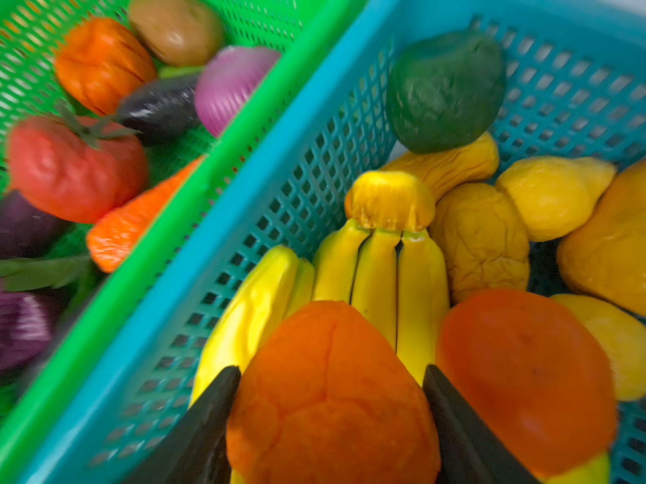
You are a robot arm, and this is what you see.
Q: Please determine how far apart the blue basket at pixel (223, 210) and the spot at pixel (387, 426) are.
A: approximately 9.8 cm
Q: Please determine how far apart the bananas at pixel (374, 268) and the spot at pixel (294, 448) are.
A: approximately 8.5 cm
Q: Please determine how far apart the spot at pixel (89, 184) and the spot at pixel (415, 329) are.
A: approximately 21.8 cm
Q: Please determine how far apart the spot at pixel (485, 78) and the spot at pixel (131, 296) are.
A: approximately 19.3 cm
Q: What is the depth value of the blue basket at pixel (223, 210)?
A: approximately 12.2 cm
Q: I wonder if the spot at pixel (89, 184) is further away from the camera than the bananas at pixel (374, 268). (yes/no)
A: yes
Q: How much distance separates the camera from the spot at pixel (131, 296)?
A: approximately 11.5 cm
